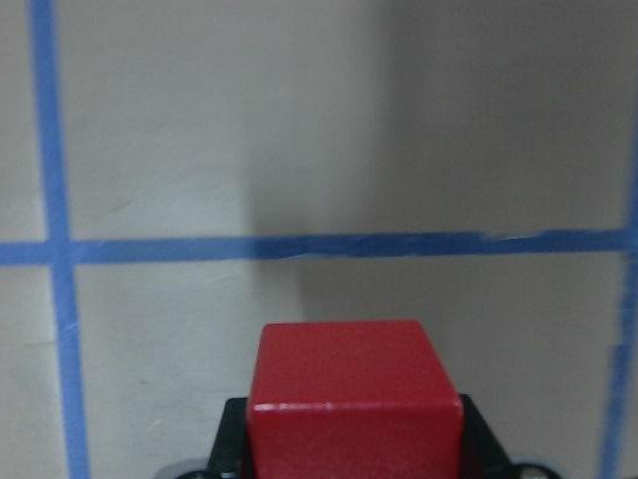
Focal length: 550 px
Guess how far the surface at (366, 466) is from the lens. It's 0.130 m away.
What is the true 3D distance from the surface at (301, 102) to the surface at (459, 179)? Straight line: 0.071 m.
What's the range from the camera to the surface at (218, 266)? Its depth is about 0.231 m.
